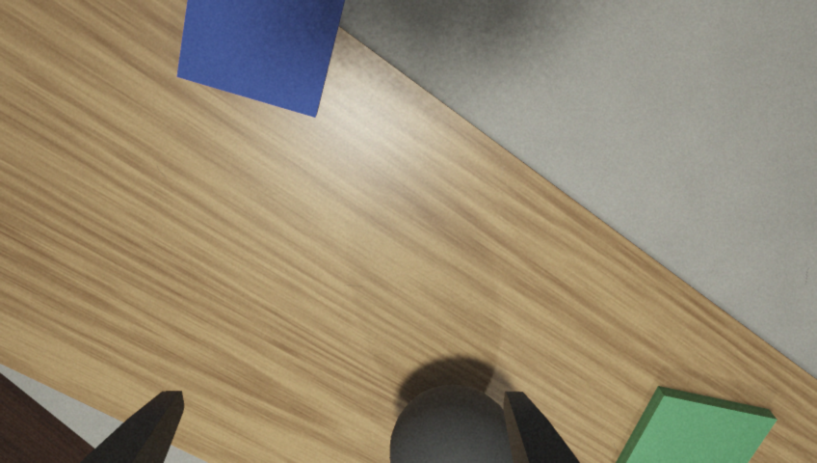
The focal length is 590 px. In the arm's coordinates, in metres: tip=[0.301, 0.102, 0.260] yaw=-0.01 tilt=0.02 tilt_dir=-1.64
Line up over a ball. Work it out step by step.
Ball: pixel (451, 428)
Going straight down, the gripper lands at: (376, 145)
Error right in the picture ≈ 0.035 m
Error up in the picture ≈ -0.124 m
Picture right, in the arm's axes = (cos(yaw), sin(yaw)) = (cos(-0.01), sin(-0.01)) = (1.000, -0.010)
Picture up, in the arm's axes = (-sin(yaw), cos(yaw)) = (0.010, 1.000)
Move = error right × picture right + error up × picture up = 0.035 × (1.000, -0.010) + (-0.124) × (0.010, 1.000) = (0.034, -0.124) m
Goal = tip + move = (0.301, 0.102) + (0.034, -0.124) = (0.335, -0.022) m
Length of the move = √(0.034² + (-0.124)²) = 0.129 m
Lined up to begin with (within 0.02 m)? 0.129 ≥ 0.02, so no
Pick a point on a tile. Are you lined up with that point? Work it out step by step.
Tile: pixel (261, 48)
Going straight down, the gripper lands at: (376, 145)
Error right in the picture ≈ -0.047 m
Error up in the picture ≈ 0.043 m
Picture right, in the arm's axes = (cos(yaw), sin(yaw)) = (cos(-0.01), sin(-0.01)) = (1.000, -0.010)
Picture up, in the arm's axes = (-sin(yaw), cos(yaw)) = (0.010, 1.000)
Move = error right × picture right + error up × picture up = -0.047 × (1.000, -0.010) + 0.043 × (0.010, 1.000) = (-0.047, 0.043) m
Goal = tip + move = (0.301, 0.102) + (-0.047, 0.043) = (0.254, 0.145) m
Length of the move = √((-0.047)² + 0.043²) = 0.064 m
Lined up (within 0.02 m)? 0.064 ≥ 0.02, so no
